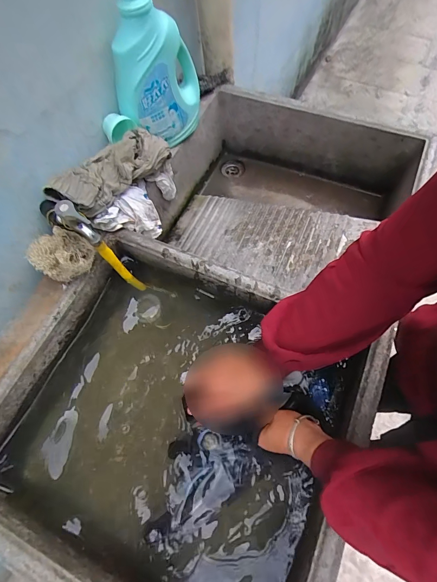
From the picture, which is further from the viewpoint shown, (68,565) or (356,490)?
(68,565)

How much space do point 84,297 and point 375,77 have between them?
2.139 meters

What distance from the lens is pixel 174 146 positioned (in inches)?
26.94

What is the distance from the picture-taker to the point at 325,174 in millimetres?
848

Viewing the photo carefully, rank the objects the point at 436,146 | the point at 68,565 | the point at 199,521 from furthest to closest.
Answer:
the point at 436,146 > the point at 199,521 > the point at 68,565

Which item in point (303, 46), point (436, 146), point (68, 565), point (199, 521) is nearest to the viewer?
point (68, 565)

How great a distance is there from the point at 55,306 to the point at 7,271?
0.102 metres

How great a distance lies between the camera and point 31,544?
0.411 metres

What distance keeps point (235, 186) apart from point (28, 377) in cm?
64.5

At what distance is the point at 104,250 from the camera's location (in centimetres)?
56.3

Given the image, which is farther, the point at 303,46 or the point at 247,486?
the point at 303,46

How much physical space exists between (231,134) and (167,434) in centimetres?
76.6

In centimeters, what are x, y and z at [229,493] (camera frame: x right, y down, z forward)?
(1.7, 31.0, 48.5)

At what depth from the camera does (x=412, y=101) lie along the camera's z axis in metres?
1.758

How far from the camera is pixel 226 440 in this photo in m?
0.517

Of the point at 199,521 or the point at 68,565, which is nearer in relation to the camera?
the point at 68,565

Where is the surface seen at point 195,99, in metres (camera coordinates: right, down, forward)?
(-0.048, -0.407, 0.677)

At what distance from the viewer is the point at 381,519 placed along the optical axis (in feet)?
0.968

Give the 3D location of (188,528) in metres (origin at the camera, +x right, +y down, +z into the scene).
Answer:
(-0.044, 0.347, 0.465)

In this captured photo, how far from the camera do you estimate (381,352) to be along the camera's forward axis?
48.4cm

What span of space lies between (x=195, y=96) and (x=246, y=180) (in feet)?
0.830

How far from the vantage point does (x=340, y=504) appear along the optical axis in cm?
33.4

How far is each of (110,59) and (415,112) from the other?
5.943ft
